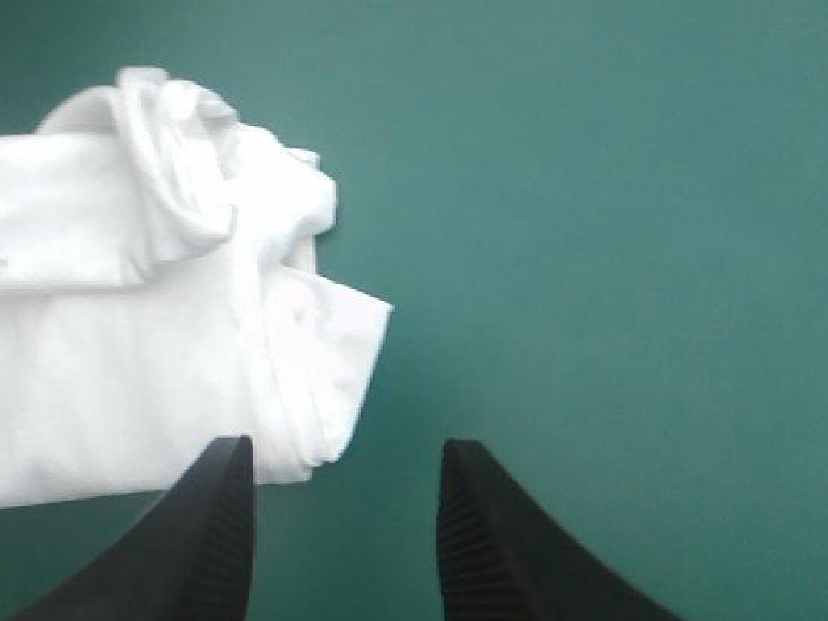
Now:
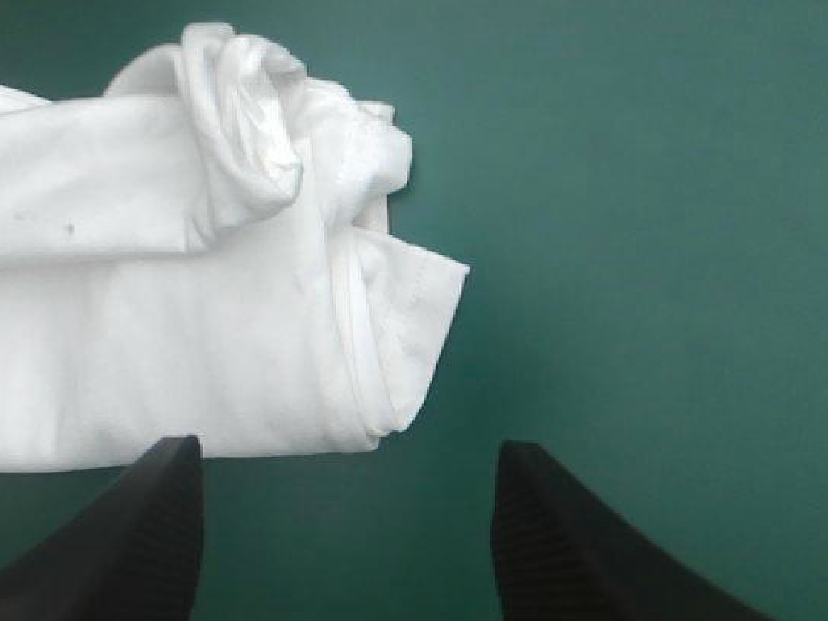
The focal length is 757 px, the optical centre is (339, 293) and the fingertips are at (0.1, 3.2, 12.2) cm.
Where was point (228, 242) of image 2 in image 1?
[166, 277]
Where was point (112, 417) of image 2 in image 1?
[47, 452]
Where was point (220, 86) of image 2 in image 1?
[156, 128]
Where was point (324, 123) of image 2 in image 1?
[255, 166]
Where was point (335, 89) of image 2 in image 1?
[264, 135]
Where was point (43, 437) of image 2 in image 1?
out of view
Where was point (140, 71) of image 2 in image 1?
[75, 110]
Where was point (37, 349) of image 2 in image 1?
out of view
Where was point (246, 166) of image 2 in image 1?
[183, 204]
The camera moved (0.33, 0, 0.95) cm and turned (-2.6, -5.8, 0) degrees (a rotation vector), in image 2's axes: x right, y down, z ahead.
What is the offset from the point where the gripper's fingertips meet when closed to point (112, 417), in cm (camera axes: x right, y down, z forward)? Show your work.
Match in image 1: (47, 452)
Lens distortion: small, but the point shifts too little to triangulate reliably
Estimated depth ≈ 24.5 cm
Right of the camera = (x − centre x) × depth ÷ focal length = (112 − 339) × 24.5 ÷ 757 = -7.3 cm
Down from the camera = (y − centre y) × depth ÷ focal length = (417 − 293) × 24.5 ÷ 757 = 4.0 cm
From the fingertips = (right, down, depth) − fingertips = (-7.3, 4.0, 24.5) − (0.1, 3.2, 12.2) = (-7.4, 0.8, 12.3) cm
Would closing now pinch that exact spot? no
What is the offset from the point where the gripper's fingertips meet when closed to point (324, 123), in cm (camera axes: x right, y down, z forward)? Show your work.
Match in image 1: (255, 166)
Lens distortion: small
Without the rotation = (255, 166) rotated by (2.6, 5.8, 0) degrees = (332, 131)
Shift in x = 332 − 324 = 8 px, too small to triangulate
Estimated depth ≈ 22.9 cm
Right of the camera = (x − centre x) × depth ÷ focal length = (324 − 339) × 22.9 ÷ 757 = -0.5 cm
Down from the camera = (y − centre y) × depth ÷ focal length = (123 − 293) × 22.9 ÷ 757 = -5.1 cm
From the fingertips = (right, down, depth) − fingertips = (-0.5, -5.1, 22.9) − (0.1, 3.2, 12.2) = (-0.6, -8.3, 10.7) cm
Would closing now pinch that exact spot? no
